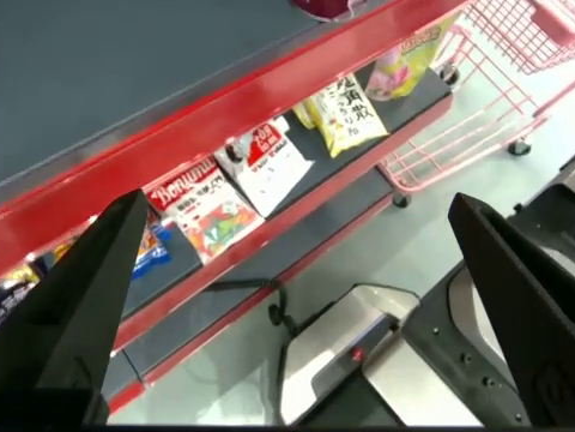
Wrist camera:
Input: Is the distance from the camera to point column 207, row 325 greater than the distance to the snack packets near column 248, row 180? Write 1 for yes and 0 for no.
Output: 1
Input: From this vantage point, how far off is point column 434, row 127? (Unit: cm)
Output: about 140.8 cm
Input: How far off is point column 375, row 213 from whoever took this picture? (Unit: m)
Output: about 1.229 m
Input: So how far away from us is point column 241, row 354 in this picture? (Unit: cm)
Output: about 107.4 cm
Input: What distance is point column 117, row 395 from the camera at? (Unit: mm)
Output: about 892 mm
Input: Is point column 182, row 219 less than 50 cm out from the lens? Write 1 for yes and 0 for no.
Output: 0
